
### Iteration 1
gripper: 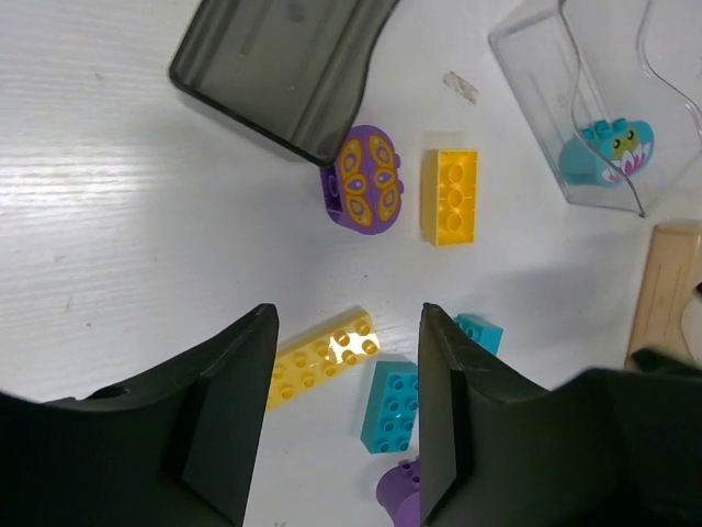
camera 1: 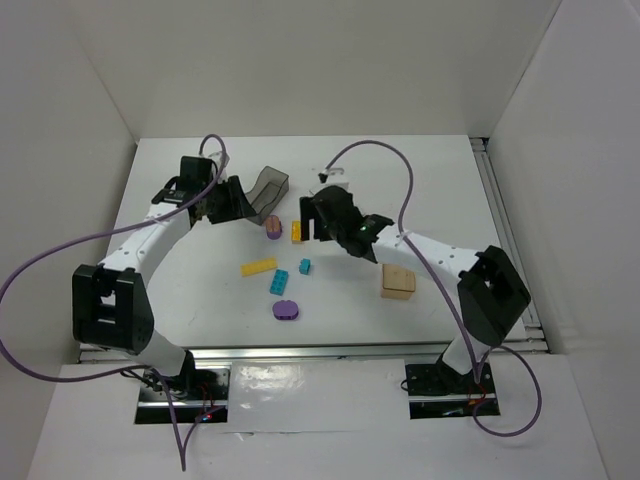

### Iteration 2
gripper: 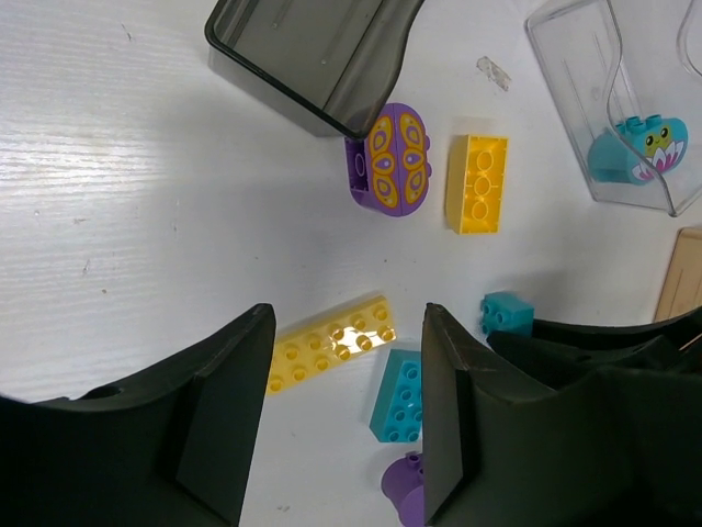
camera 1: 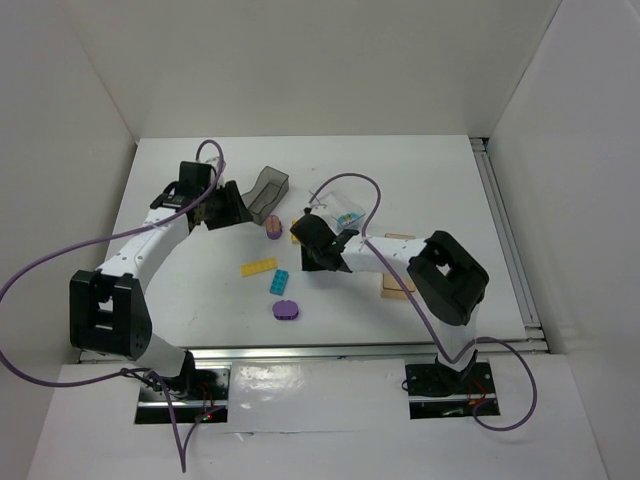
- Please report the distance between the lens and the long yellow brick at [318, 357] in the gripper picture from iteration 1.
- 11.2 inches from the camera.
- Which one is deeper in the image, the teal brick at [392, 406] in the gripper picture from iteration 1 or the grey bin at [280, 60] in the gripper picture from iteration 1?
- The teal brick is further.
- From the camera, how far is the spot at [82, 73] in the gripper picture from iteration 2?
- It's about 8.1 inches away.
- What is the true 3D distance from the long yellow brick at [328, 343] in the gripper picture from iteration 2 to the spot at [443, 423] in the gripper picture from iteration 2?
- ~7.3 inches
